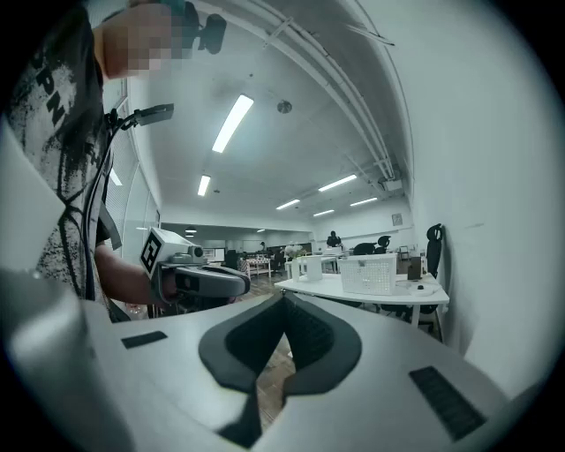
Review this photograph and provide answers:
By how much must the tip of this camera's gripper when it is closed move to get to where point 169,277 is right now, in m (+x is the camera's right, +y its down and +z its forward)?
(-0.167, 0.024, 0.051)

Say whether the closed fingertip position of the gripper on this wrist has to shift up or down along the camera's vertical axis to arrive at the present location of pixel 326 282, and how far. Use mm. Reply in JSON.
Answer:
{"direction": "down", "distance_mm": 429}

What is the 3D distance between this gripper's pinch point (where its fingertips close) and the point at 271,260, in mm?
5412

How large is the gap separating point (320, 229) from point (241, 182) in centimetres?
463.2

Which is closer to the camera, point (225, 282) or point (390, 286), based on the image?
point (225, 282)

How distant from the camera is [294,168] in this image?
423.3 cm

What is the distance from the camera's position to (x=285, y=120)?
240.9 centimetres

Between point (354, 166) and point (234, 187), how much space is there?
4613mm

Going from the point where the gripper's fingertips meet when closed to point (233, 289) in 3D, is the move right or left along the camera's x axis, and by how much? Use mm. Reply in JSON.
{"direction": "left", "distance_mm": 61}

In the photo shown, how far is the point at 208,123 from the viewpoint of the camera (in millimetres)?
2148

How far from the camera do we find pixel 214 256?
4059mm

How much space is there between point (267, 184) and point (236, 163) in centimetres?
178.6

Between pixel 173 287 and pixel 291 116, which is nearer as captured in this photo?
pixel 173 287

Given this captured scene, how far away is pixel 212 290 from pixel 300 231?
23.914ft

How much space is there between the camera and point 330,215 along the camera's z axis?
691.2 cm

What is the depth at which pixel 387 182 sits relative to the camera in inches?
139.77

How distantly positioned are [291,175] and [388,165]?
3094mm

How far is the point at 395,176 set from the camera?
337.5 centimetres

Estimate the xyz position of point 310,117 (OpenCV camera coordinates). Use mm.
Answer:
(546, -2286, 2326)

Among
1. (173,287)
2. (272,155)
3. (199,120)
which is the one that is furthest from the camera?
(272,155)

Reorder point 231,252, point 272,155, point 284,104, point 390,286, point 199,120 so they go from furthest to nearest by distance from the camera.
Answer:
point 231,252 → point 272,155 → point 199,120 → point 284,104 → point 390,286

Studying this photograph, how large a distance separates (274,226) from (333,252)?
3.112 m

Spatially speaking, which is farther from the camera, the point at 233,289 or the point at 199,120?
the point at 199,120

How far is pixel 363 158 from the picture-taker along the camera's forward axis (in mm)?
3616

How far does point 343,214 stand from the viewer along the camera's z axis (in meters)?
6.532

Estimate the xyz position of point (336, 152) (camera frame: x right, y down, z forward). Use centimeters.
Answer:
(152.4, -216.4, 344.8)

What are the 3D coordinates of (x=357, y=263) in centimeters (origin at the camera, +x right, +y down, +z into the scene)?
(44.0, 22.0, 72.6)
